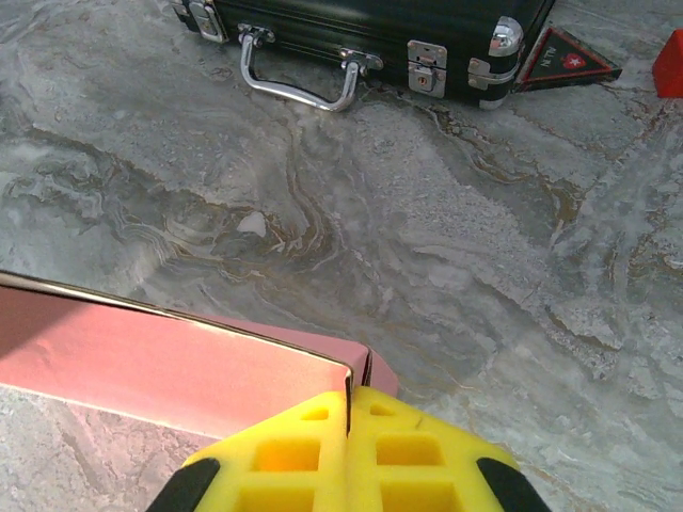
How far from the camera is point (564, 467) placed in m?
0.20

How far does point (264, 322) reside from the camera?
9.92 inches

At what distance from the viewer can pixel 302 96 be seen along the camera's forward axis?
316 mm

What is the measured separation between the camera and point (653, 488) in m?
0.19

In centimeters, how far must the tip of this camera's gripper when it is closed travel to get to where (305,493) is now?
3.6

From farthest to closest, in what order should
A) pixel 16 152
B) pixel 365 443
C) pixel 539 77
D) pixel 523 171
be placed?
pixel 16 152 > pixel 539 77 > pixel 523 171 > pixel 365 443

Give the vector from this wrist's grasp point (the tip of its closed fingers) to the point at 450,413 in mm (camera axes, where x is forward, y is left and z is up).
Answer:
(121, -55, -45)

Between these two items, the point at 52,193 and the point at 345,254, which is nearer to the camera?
the point at 345,254

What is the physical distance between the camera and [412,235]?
0.857 ft

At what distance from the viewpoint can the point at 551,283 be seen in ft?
0.77

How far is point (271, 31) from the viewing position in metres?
0.32

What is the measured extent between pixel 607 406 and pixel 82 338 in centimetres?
22.7

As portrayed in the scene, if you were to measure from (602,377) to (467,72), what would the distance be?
0.19 metres

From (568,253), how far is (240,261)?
0.20m

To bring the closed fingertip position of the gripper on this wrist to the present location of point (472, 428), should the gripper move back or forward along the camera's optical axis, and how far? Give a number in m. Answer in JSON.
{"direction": "forward", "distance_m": 0.116}

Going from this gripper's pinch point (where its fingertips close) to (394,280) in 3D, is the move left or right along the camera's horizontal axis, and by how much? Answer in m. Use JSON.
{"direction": "right", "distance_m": 0.030}

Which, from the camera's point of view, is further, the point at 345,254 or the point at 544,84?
the point at 544,84

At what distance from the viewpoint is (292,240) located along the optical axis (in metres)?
0.27

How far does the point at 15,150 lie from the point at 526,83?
0.42 m

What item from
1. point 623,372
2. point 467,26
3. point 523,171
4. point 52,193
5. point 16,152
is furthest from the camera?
point 16,152

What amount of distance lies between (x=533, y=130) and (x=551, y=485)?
0.702 ft

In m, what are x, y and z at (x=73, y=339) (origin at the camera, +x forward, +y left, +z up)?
(0.109, 0.072, -0.022)

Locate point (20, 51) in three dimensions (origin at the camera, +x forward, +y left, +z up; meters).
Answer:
(0.422, 0.329, 0.209)

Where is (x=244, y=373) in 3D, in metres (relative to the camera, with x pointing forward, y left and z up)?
(0.104, 0.024, -0.029)

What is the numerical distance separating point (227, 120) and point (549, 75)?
24.1 cm

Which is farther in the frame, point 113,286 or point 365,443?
point 113,286

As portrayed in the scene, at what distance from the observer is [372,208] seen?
274 millimetres
